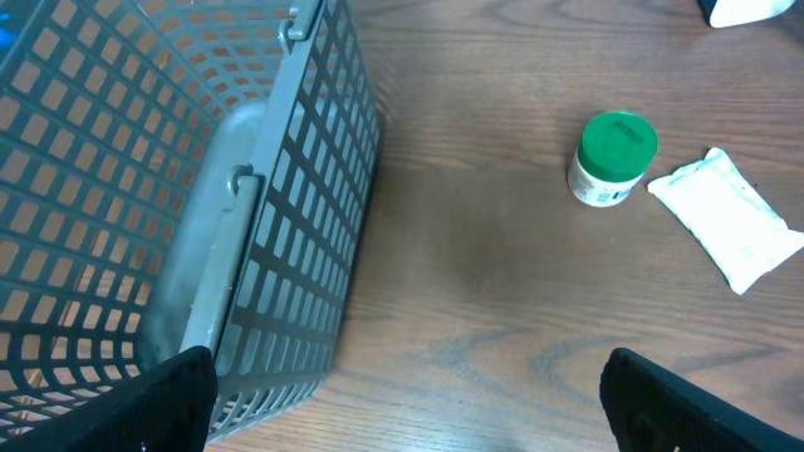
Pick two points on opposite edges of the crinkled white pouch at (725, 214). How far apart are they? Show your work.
Real size ~ 7.7 cm
Endpoints: (697, 239), (754, 191)
Apparent size = sqrt((754 - 697)**2 + (239 - 191)**2) = 75 px
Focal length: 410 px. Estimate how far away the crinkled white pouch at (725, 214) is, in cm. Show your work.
Distance from the camera = focal length * real size / apparent size = 410 * 7.7 / 75 = 42.1 cm
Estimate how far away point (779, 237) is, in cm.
38.7
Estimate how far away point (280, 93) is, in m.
0.23
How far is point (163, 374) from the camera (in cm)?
8.3
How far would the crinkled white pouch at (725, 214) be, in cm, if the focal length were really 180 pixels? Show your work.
Distance from the camera = focal length * real size / apparent size = 180 * 7.7 / 75 = 18.5 cm
